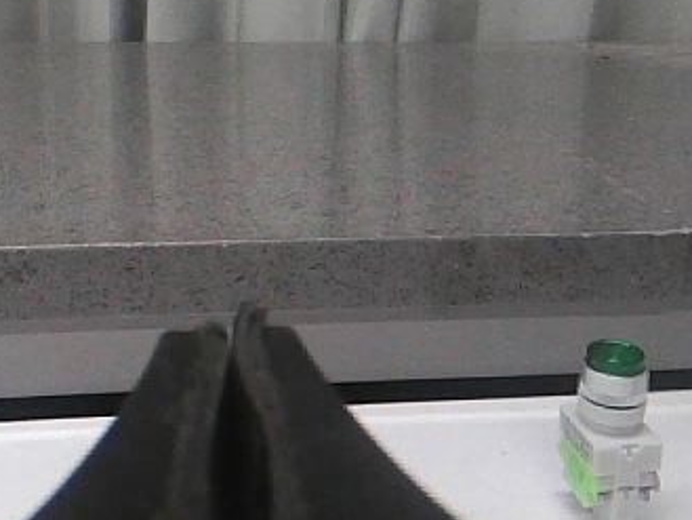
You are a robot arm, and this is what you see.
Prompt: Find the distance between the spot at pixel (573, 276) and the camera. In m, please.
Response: About 0.559 m.

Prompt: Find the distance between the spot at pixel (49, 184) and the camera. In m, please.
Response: About 0.592 m.

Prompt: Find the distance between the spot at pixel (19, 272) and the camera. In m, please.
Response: About 0.498 m.

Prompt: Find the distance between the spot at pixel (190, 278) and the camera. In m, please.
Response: About 0.517 m.

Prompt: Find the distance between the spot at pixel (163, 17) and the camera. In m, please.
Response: About 1.084 m.

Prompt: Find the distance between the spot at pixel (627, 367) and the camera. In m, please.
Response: About 0.452 m.

